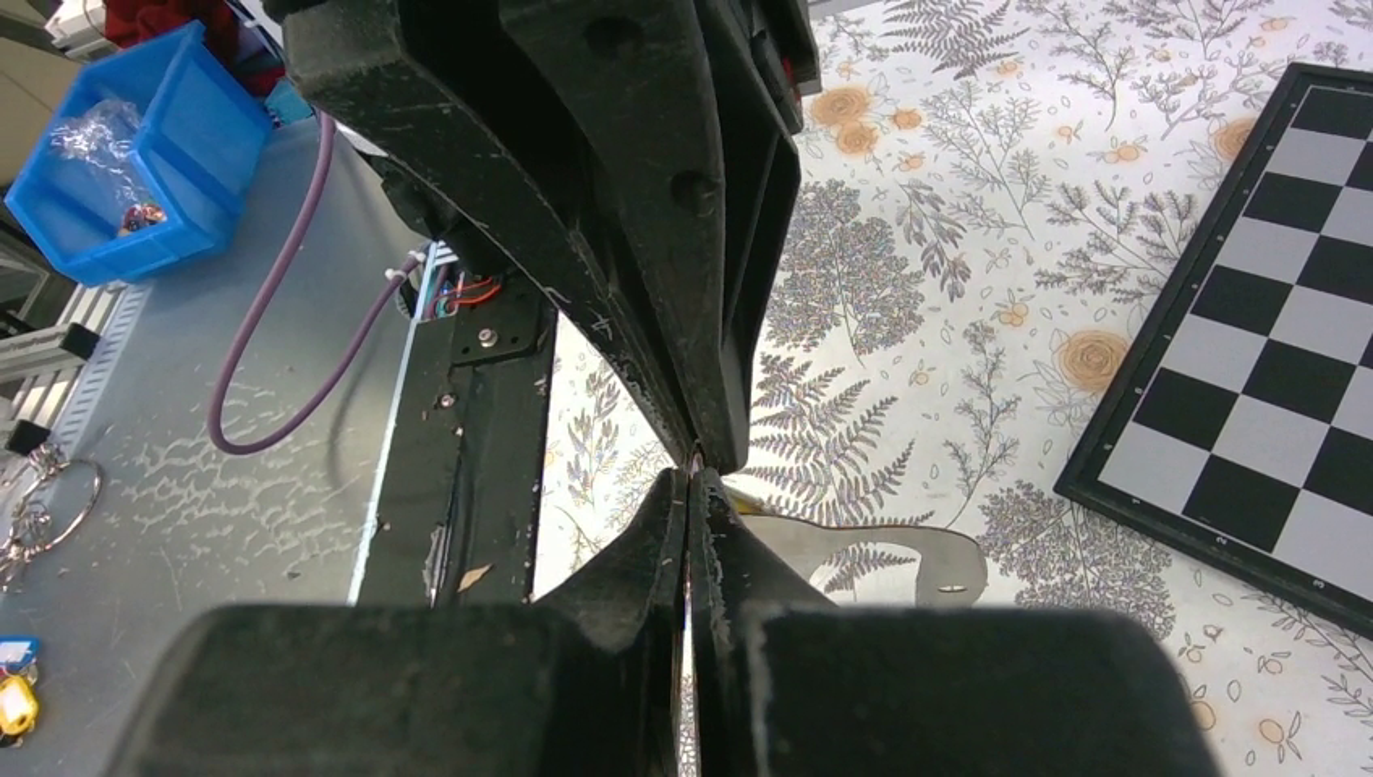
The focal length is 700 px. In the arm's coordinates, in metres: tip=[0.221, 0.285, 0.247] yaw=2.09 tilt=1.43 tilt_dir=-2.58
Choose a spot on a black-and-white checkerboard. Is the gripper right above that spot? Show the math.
Black-and-white checkerboard: pixel (1223, 457)
Going straight down, the gripper lands at: (833, 675)
Gap right in the image ≈ 0.192 m
Gap up in the image ≈ 0.082 m
Image right, in the arm's axes = (cos(yaw), sin(yaw)) = (cos(2.09), sin(2.09)) = (-0.496, 0.868)
Image up, in the arm's axes = (-sin(yaw), cos(yaw)) = (-0.868, -0.496)
Move = gap right * image right + gap up * image up = 0.192 * (-0.496, 0.868) + 0.082 * (-0.868, -0.496) = (-0.166, 0.126) m
New position = tip + move = (0.221, 0.285) + (-0.166, 0.126) = (0.055, 0.411) m
Length of the move = sqrt((-0.166)^2 + 0.126^2) = 0.208 m
Lined up (within 0.02 m)? 0.208 >= 0.02, so no
